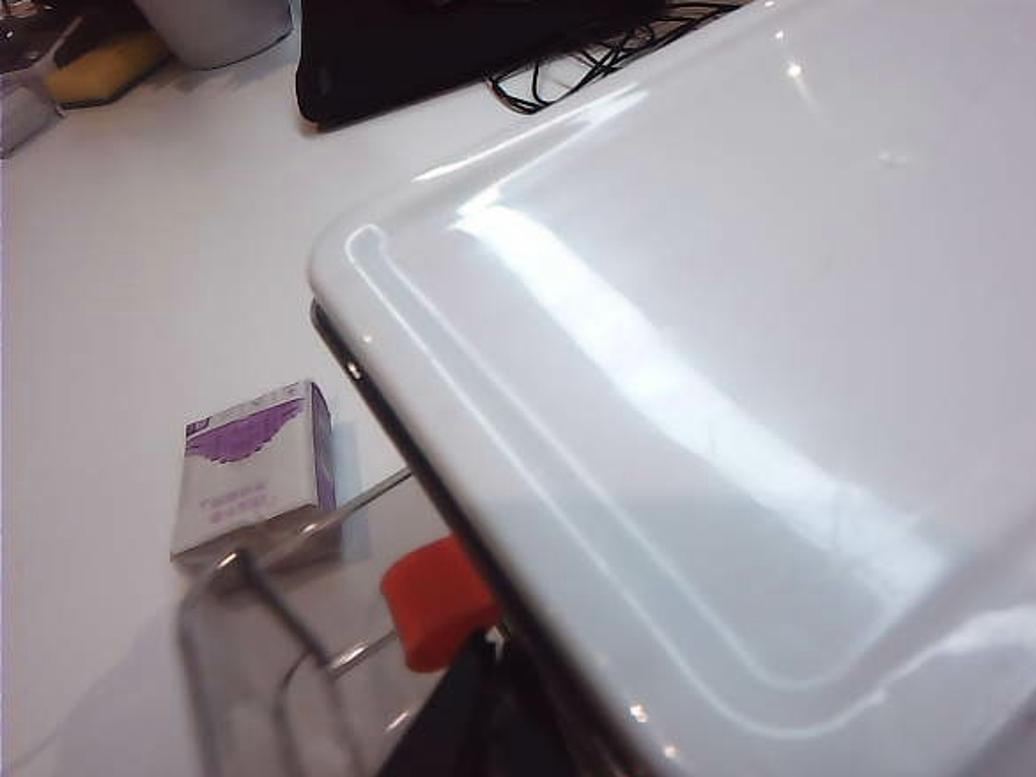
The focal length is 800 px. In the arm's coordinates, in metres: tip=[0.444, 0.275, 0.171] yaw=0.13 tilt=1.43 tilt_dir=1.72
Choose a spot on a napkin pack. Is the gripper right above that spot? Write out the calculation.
Napkin pack: pixel (257, 469)
Spot straight below the gripper: (501, 664)
Offset right in the picture ≈ -0.131 m
Offset up in the picture ≈ 0.146 m
Picture right, in the arm's axes = (cos(yaw), sin(yaw)) = (cos(0.13), sin(0.13)) = (0.992, 0.130)
Picture up, in the arm's axes = (-sin(yaw), cos(yaw)) = (-0.130, 0.992)
Move = offset right * picture right + offset up * picture up = -0.131 * (0.992, 0.130) + 0.146 * (-0.130, 0.992) = (-0.149, 0.128) m
Goal = tip + move = (0.444, 0.275) + (-0.149, 0.128) = (0.295, 0.403) m
Length of the move = sqrt((-0.149)^2 + 0.128^2) = 0.196 m
Lined up (within 0.02 m)? 0.196 >= 0.02, so no
